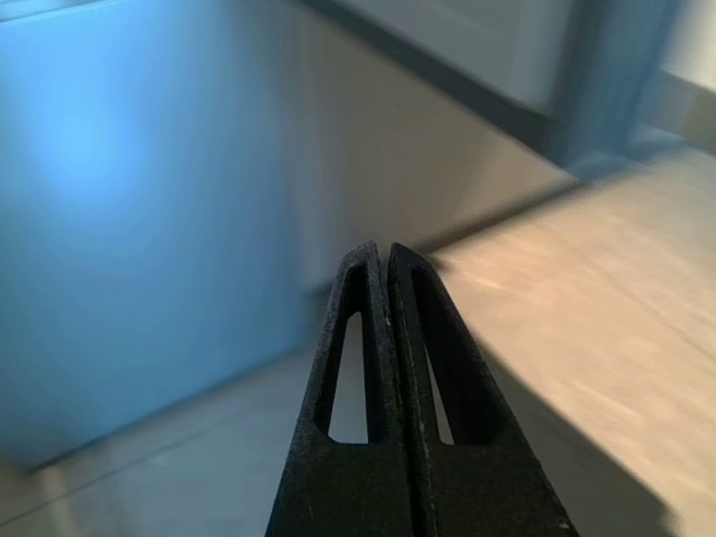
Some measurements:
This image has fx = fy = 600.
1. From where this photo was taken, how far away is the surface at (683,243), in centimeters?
156.9 cm
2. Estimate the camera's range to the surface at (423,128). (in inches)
47.4 in
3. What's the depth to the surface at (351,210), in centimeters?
124.3 cm
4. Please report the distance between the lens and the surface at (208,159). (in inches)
35.6 in
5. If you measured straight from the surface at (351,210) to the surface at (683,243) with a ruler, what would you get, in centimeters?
90.5 cm
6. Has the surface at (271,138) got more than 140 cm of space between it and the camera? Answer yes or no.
no
